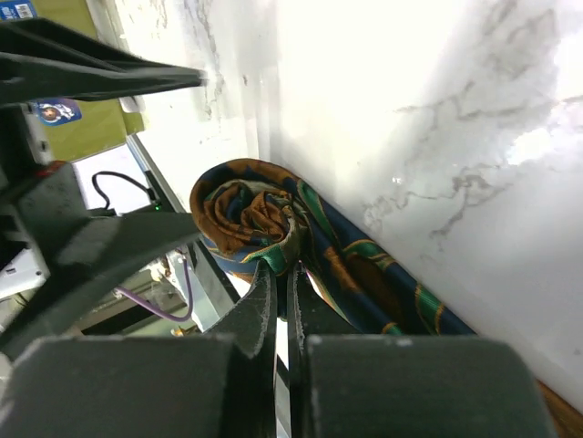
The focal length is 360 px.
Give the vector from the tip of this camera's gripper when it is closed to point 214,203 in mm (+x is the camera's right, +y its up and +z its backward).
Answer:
(-30, 27, -1)

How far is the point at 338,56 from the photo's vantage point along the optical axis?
0.10 meters

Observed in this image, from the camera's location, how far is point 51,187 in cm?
18.7

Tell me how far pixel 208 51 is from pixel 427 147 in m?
0.14

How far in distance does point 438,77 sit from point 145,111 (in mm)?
409

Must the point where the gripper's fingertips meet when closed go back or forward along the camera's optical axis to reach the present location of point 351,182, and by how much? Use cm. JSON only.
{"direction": "back", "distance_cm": 3.0}

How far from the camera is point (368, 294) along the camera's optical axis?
0.12m

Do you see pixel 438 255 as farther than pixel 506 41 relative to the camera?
Yes

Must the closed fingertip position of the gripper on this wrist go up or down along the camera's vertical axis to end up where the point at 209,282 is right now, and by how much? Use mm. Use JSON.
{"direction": "down", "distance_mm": 62}

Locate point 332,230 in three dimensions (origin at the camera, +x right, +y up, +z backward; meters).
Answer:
(0.016, -0.004, -0.133)

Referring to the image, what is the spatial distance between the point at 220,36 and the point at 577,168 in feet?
0.49

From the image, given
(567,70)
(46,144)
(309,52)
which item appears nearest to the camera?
(567,70)

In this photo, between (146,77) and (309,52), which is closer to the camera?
(309,52)

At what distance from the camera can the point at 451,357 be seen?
33 mm

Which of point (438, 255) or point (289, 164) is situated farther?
point (289, 164)

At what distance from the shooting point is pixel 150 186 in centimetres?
58.2

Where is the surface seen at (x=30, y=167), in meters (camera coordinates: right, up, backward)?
(-0.139, 0.028, -0.188)

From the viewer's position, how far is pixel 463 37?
0.225 ft

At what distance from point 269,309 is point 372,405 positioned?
6.5cm

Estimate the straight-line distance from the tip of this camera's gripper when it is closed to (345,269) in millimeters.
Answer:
32

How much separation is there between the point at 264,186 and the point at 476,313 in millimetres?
95

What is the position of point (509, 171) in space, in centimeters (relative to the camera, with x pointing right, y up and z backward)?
(4.4, 1.0, -7.1)

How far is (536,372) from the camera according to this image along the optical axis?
0.08 meters

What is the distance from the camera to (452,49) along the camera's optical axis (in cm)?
7.1

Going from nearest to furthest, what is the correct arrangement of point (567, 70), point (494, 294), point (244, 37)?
point (567, 70), point (494, 294), point (244, 37)

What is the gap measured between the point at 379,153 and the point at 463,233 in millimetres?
32

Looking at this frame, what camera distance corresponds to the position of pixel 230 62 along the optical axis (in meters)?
0.16
